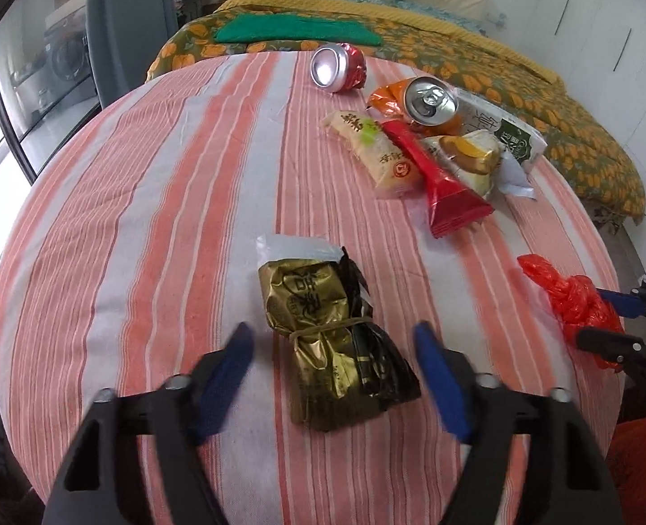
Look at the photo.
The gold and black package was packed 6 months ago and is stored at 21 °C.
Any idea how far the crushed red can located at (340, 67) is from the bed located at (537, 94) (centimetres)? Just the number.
79.4
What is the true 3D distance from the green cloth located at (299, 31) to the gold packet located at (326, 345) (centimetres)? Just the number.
59.2
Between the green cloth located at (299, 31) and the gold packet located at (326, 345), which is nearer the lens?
gold packet
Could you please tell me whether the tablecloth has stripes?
Yes, it is striped.
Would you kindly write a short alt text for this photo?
A gripper reaches toward a gold and black package on a striped tablecloth, with cans and snack packets behind it.
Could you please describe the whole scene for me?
A table with a pink and white striped cloth holds a gold and black package near the middle, with cans and several wrapped items toward the far side. Two dark gripper fingers with blue pads reach in from the bottom of the view. Behind the table is a bed with an orange and green patterned cover.
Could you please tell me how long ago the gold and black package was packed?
The gold and black package was packed 6 months ago.
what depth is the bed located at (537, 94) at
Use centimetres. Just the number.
54.0
